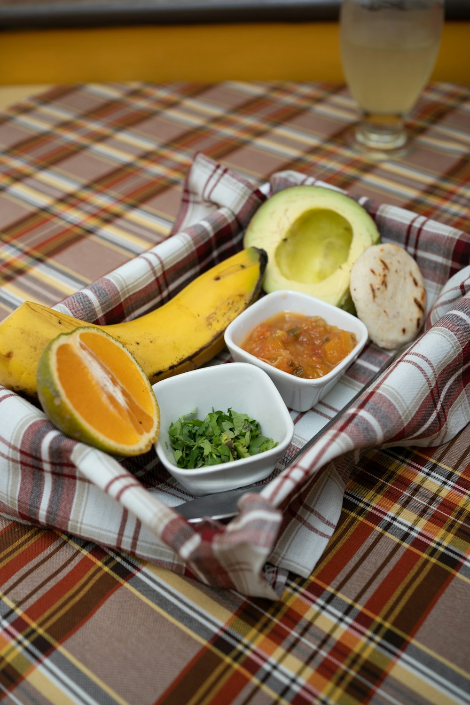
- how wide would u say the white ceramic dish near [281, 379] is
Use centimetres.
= 7.2
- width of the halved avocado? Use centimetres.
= 7.3
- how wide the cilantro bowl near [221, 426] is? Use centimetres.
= 7.2
